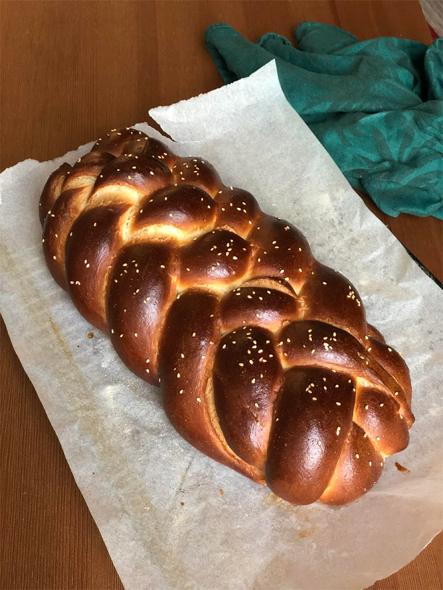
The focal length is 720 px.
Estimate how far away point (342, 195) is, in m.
0.632
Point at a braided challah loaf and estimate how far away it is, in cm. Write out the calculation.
Position in the image: (227, 320)
Edge pixels: (65, 163), (379, 472)
Span in the image = √((379 − 65)² + (472 − 163)²) = 441 px
Actual span ≈ 30.0 cm
Depth = focal length × actual span ÷ span in the image = 720 × 30.0 ÷ 441 = 49.0 cm
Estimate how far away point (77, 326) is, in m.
0.566
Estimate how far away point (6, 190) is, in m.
0.601
